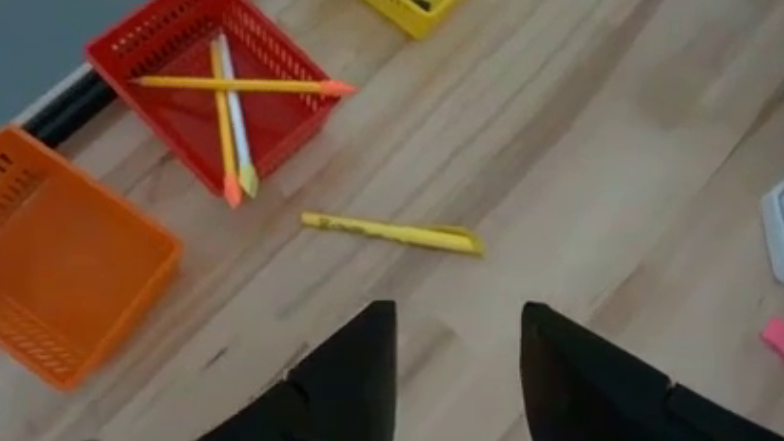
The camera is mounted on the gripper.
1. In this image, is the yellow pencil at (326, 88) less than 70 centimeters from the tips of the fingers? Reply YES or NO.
YES.
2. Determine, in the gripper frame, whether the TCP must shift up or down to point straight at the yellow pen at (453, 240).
In gripper coordinates, the vertical direction toward the yellow pen at (453, 240) is down.
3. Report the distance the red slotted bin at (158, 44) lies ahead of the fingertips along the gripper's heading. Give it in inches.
About 15.3 inches, forward only.
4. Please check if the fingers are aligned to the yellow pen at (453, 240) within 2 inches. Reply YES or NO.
NO.
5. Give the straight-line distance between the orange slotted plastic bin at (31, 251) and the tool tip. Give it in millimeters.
Roughly 431 millimeters.
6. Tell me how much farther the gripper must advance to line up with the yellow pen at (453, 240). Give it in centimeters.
Roughly 32.9 centimeters.
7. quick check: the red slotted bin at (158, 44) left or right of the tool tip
From what I can see, left.
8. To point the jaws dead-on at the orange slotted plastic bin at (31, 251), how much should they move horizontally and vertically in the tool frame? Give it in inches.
It's 11.1 inches to the left and 4.3 inches down in the gripper's frame.
